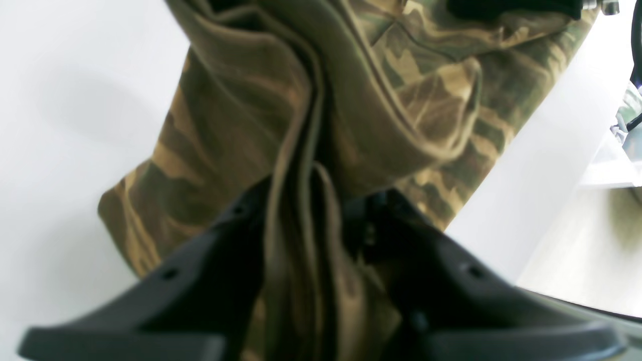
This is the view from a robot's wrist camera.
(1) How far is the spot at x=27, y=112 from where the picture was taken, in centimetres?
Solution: 17.4 centimetres
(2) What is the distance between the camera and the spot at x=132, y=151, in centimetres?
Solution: 18.1 centimetres
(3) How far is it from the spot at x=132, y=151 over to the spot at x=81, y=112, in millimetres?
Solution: 42 millimetres
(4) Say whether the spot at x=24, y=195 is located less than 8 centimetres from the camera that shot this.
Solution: no
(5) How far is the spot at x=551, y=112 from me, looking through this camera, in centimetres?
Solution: 26.3 centimetres
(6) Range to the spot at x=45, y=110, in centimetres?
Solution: 17.6 centimetres
